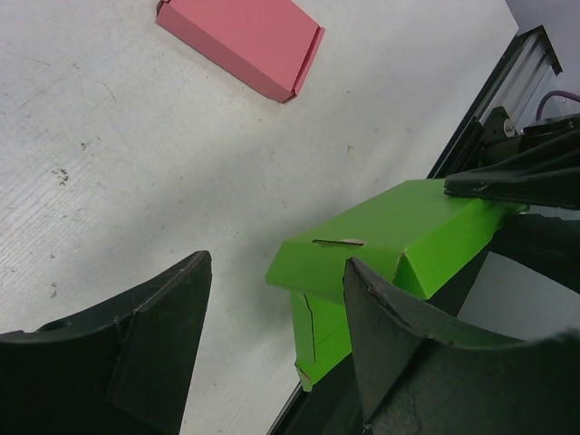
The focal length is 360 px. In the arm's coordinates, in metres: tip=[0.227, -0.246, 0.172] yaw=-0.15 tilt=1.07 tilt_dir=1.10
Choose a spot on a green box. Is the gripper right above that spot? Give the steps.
Green box: pixel (413, 233)
Where the gripper would land: (183, 258)
Error right in the image ≈ 0.061 m
Error up in the image ≈ 0.014 m
Image right, in the arm's axes = (cos(yaw), sin(yaw)) = (cos(-0.15), sin(-0.15)) = (0.989, -0.149)
Image up, in the arm's axes = (-sin(yaw), cos(yaw)) = (0.149, 0.989)
Move = error right × image right + error up × image up = 0.061 × (0.989, -0.149) + 0.014 × (0.149, 0.989) = (0.062, 0.005) m
Goal = tip + move = (0.227, -0.246) + (0.062, 0.005) = (0.289, -0.241) m
Distance to move = √(0.062² + 0.005²) = 0.062 m
Lined up (within 0.02 m)? 0.062 ≥ 0.02, so no
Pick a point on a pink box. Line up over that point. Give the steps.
Pink box: pixel (265, 41)
Where the gripper would land: (183, 258)
Error right in the image ≈ 0.054 m
Error up in the image ≈ 0.186 m
Image right, in the arm's axes = (cos(yaw), sin(yaw)) = (cos(-0.15), sin(-0.15)) = (0.989, -0.149)
Image up, in the arm's axes = (-sin(yaw), cos(yaw)) = (0.149, 0.989)
Move = error right × image right + error up × image up = 0.054 × (0.989, -0.149) + 0.186 × (0.149, 0.989) = (0.081, 0.176) m
Goal = tip + move = (0.227, -0.246) + (0.081, 0.176) = (0.308, -0.070) m
Distance to move = √(0.081² + 0.176²) = 0.194 m
Lined up before the move (within 0.02 m)? 0.194 ≥ 0.02, so no
